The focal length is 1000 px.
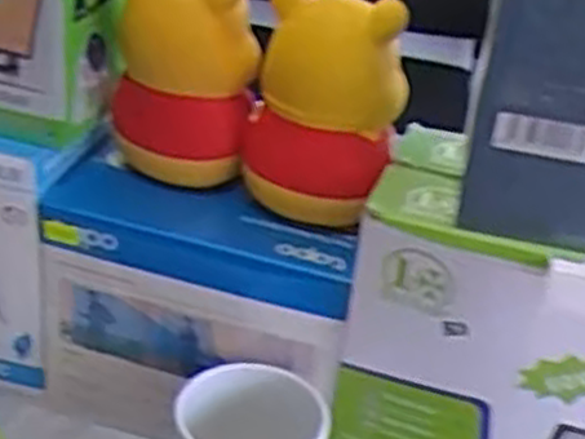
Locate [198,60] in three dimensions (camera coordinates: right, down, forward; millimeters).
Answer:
(-55, -92, 586)

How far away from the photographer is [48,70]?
20.03 inches

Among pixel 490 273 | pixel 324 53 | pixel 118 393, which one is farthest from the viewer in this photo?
pixel 118 393

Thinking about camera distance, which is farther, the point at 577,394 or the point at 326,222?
the point at 326,222

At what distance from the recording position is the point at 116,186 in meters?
0.571

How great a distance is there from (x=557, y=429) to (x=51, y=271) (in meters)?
0.288

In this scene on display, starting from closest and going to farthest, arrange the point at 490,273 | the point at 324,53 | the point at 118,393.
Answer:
the point at 490,273, the point at 324,53, the point at 118,393

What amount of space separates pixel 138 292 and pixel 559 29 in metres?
0.264

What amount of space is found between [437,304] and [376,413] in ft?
0.276

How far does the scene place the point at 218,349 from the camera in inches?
21.99

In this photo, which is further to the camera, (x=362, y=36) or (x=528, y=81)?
(x=362, y=36)

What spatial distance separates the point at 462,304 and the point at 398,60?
13.7 cm

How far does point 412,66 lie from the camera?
54.0 centimetres

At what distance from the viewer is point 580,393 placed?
49.8cm

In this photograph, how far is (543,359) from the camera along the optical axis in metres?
0.492

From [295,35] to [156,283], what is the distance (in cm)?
15.2

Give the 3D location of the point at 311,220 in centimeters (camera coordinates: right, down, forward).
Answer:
(1.1, 0.0, 55.1)

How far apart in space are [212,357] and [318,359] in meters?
0.061

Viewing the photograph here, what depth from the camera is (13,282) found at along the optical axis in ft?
1.871

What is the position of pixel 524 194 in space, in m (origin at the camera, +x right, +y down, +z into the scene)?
(0.111, -0.012, 0.477)

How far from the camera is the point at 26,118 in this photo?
0.524 meters

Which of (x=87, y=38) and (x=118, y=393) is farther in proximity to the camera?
(x=118, y=393)

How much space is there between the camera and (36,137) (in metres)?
0.529
